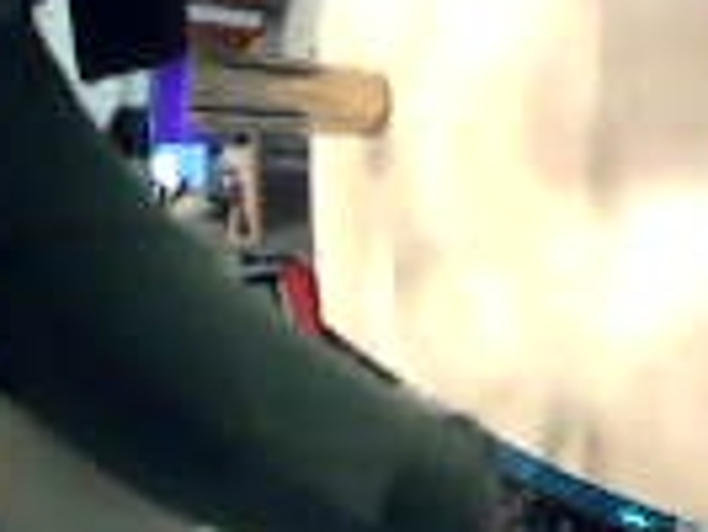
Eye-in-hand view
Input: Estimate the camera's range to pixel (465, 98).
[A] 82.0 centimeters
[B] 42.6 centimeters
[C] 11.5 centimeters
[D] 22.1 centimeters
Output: [B]
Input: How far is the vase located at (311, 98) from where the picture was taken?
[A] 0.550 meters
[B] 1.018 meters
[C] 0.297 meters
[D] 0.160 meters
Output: [A]
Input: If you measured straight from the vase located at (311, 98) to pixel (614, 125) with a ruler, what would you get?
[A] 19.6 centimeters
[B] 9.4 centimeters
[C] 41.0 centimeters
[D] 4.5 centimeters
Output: [C]
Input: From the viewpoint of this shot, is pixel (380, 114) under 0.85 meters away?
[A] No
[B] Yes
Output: [B]
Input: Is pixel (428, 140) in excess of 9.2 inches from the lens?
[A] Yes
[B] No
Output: [A]
